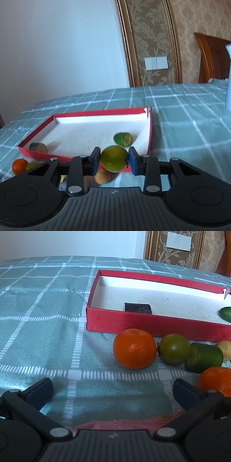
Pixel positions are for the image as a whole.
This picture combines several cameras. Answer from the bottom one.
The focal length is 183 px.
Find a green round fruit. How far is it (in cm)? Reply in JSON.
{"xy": [175, 349], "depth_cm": 18.1}
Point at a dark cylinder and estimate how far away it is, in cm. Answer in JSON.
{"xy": [137, 309], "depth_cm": 22.6}
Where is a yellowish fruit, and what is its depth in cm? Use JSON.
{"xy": [225, 350], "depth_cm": 19.2}
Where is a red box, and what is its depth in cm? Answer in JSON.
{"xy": [177, 327], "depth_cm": 22.3}
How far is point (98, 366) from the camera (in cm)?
18.5
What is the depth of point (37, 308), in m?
0.28
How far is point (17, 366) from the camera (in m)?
0.17
